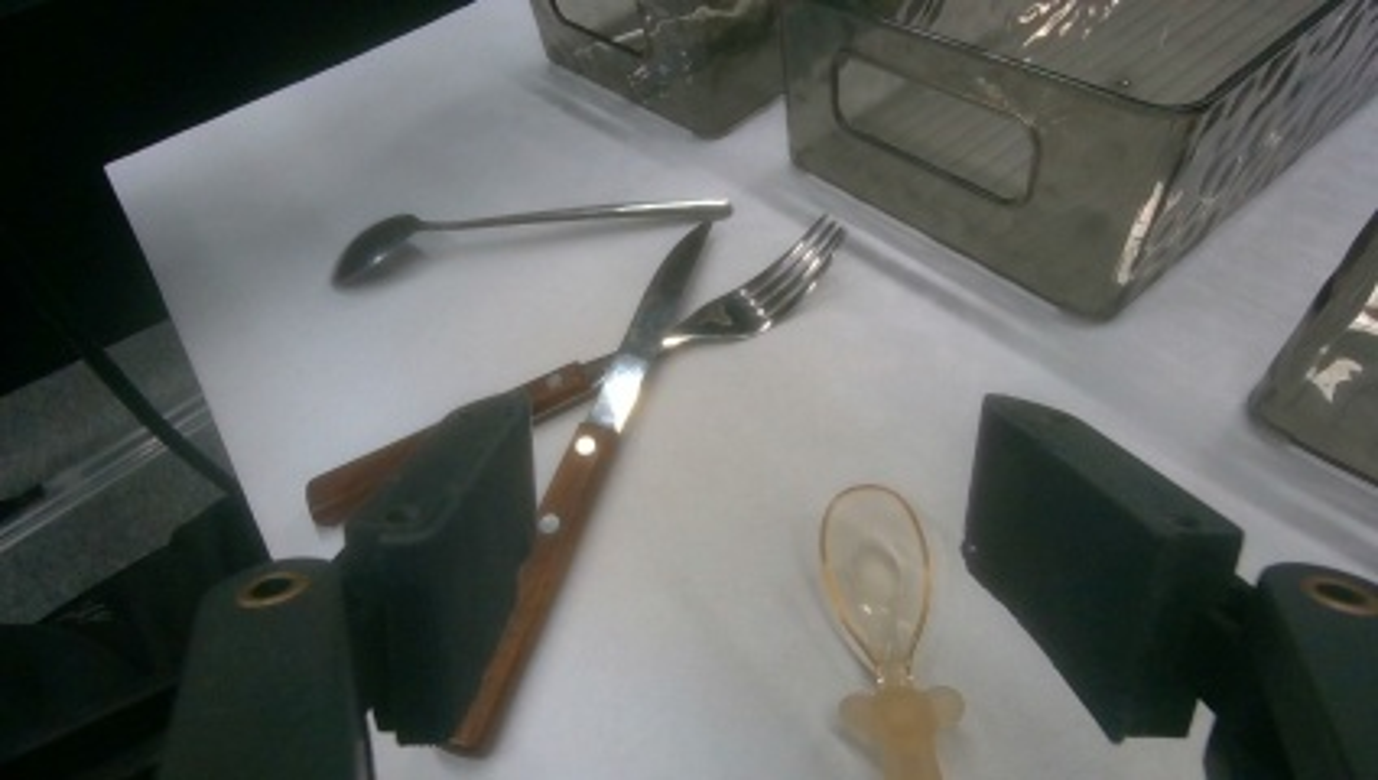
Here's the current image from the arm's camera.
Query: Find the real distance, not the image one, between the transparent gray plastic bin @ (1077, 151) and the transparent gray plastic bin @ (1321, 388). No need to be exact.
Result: 9 cm
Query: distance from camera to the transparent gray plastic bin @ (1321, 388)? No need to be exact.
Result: 18 cm
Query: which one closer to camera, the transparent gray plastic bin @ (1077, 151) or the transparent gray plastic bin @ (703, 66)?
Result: The transparent gray plastic bin @ (1077, 151)
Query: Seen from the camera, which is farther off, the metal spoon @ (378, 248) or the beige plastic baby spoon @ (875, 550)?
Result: The metal spoon
